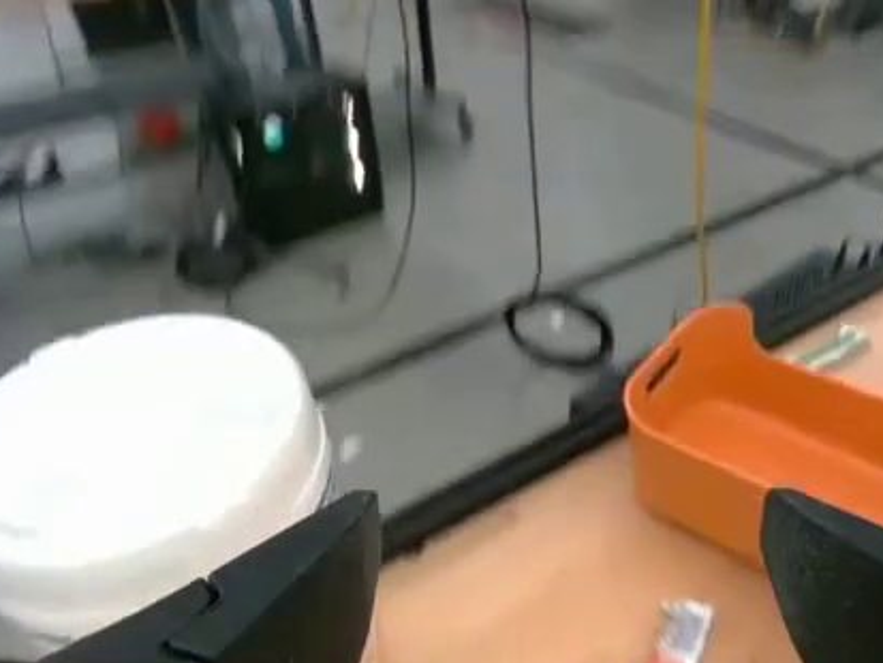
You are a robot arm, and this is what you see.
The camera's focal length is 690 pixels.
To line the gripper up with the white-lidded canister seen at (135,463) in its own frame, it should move 11.1 centimetres left and 2.7 centimetres down.
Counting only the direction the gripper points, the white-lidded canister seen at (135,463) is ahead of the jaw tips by 7.3 centimetres.
